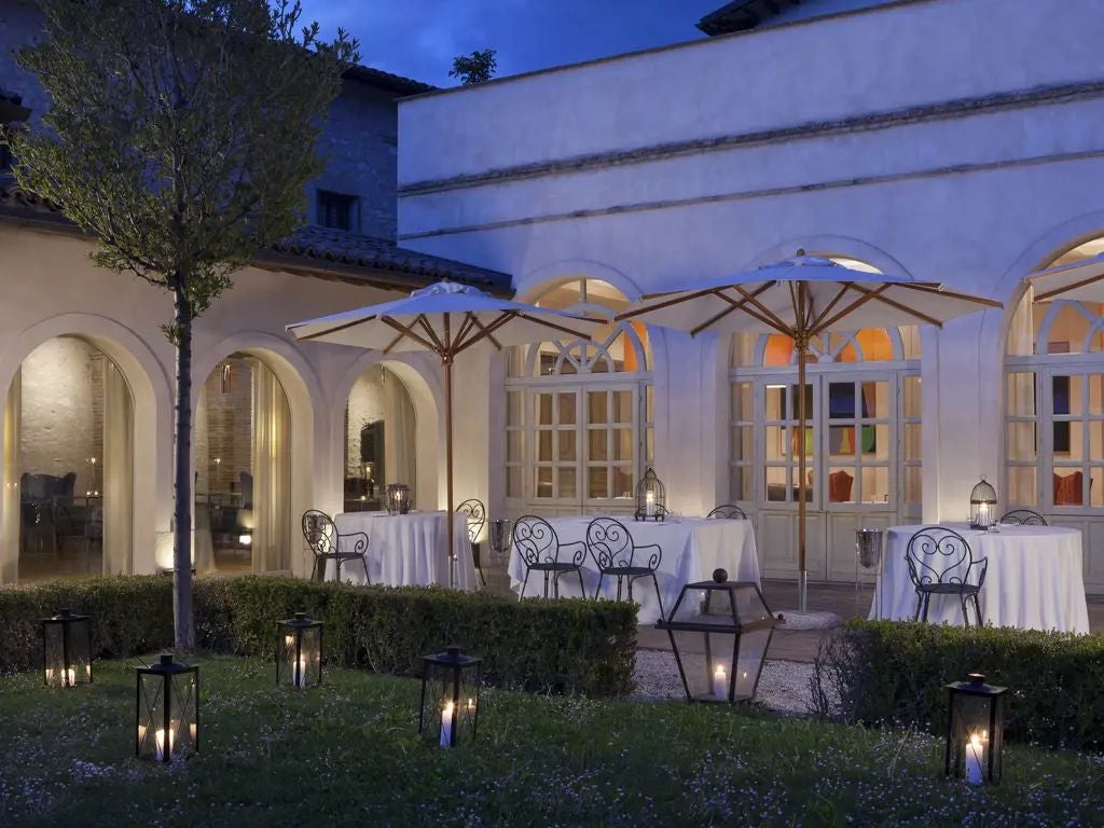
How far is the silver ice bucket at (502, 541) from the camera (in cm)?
1084.4
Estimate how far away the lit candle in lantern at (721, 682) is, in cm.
607.4
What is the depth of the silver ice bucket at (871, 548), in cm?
894.5
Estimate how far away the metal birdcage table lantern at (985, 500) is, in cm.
923.4
